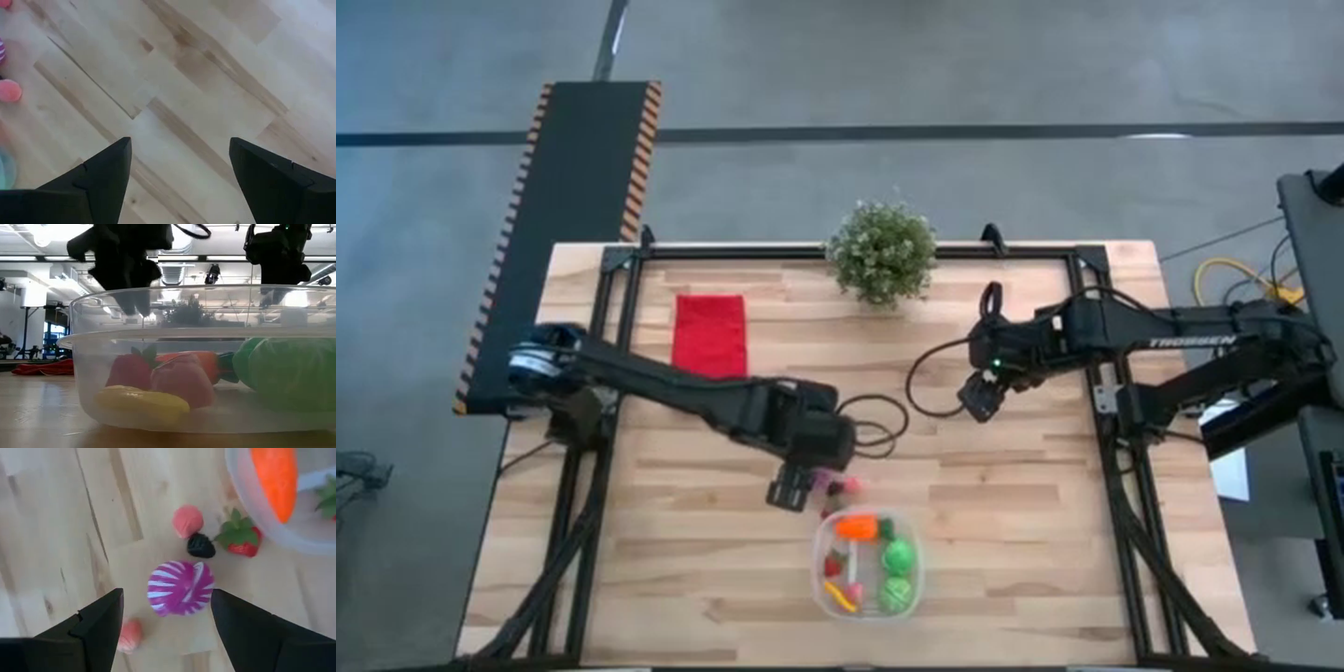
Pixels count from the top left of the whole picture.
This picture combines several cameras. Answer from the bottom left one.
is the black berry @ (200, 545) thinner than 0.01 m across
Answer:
no
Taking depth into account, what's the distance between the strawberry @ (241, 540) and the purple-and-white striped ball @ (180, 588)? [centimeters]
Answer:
~7 cm
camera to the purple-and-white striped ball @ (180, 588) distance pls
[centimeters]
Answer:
~16 cm
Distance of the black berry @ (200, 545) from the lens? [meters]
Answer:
~0.18 m
